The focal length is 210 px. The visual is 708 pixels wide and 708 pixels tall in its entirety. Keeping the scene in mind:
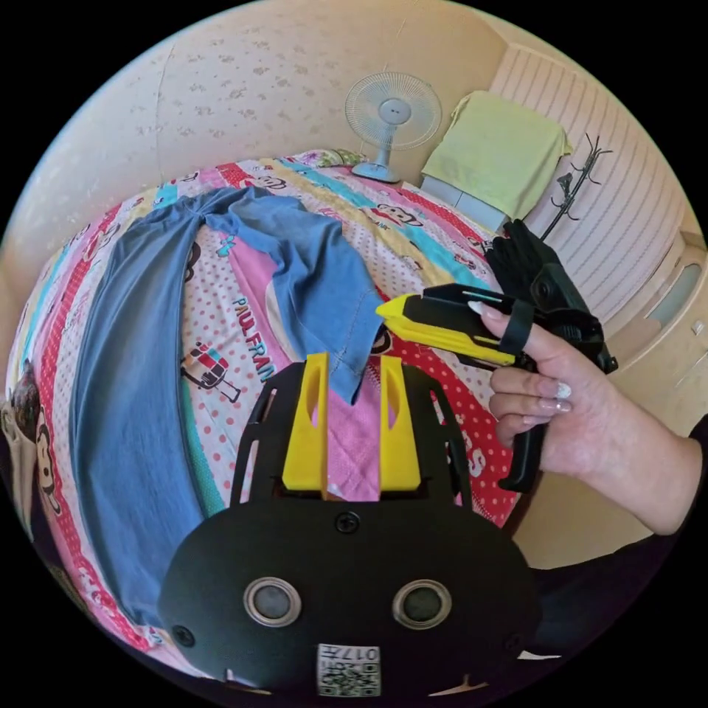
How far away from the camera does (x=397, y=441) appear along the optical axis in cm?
7.5

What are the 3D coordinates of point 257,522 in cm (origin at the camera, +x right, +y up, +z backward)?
(-2.7, -4.4, -4.3)

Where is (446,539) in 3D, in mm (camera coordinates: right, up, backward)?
(24, -47, -40)

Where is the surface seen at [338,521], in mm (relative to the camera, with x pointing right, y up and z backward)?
(-5, -43, -47)

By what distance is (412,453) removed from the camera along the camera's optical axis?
7.0cm

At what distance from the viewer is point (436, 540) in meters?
0.040

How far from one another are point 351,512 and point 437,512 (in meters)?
0.024

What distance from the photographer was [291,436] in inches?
2.96

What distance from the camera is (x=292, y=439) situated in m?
0.074

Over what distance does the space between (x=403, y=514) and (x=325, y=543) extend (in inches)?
0.87

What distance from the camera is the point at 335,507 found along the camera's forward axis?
4.9cm

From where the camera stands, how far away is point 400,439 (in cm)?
7.6

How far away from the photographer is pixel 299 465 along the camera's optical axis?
6.6cm

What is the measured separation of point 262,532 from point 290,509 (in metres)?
0.010

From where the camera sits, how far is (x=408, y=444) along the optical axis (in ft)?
0.241

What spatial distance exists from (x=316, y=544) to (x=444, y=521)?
0.035 m
